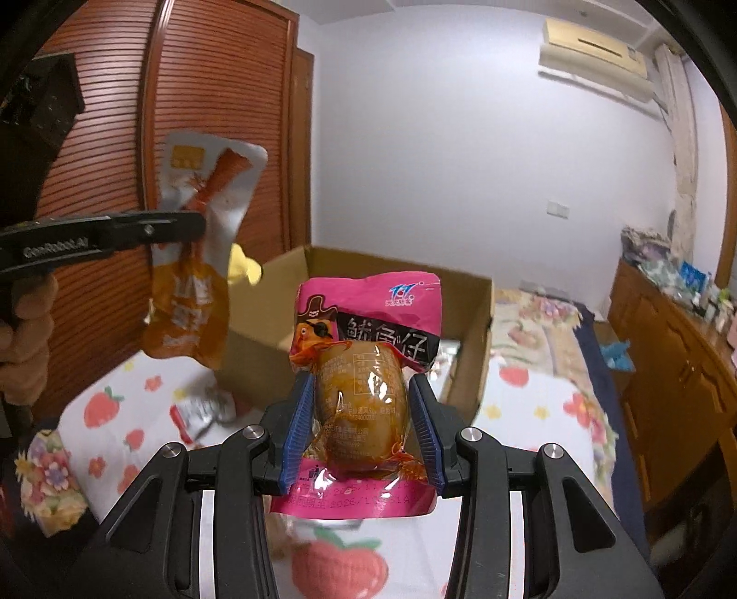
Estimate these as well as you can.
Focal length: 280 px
How far into the scene is point (306, 264), counting from the camera (inches)? Round it.
Roughly 18 inches.
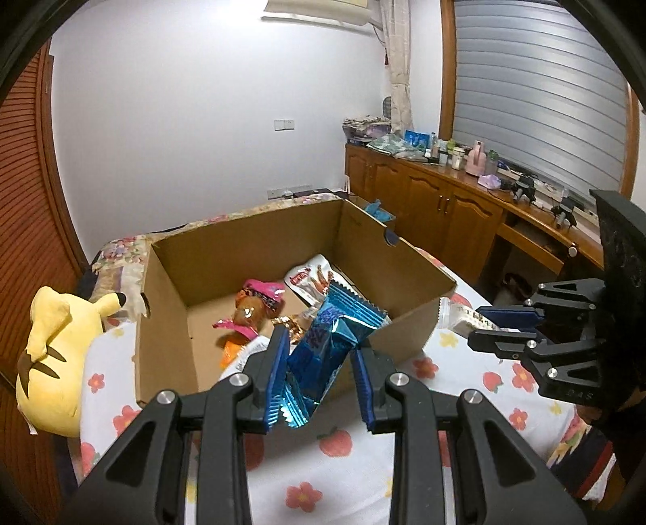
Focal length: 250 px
How far into the scene is point (350, 386), counting from the camera (inches)? Round it.
Roughly 10 inches.
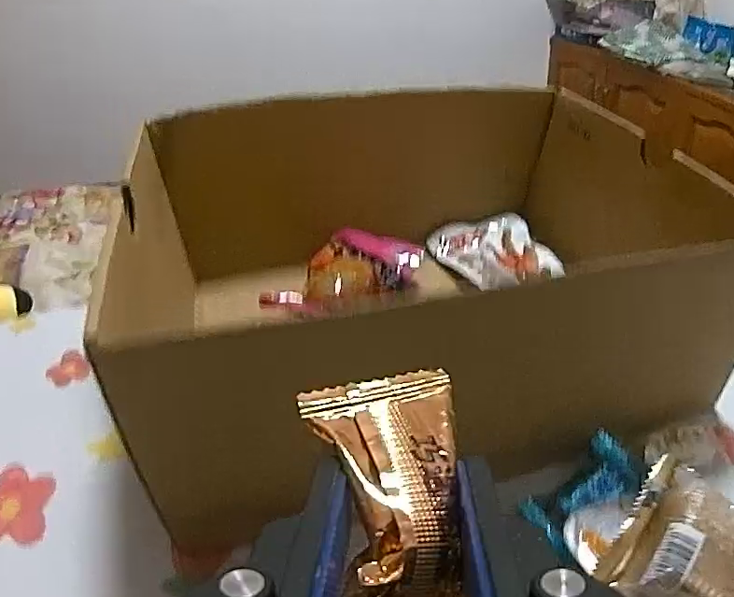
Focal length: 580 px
How far into the scene is point (508, 170), counting from the camera (inches)? Round it.
Roughly 17 inches.
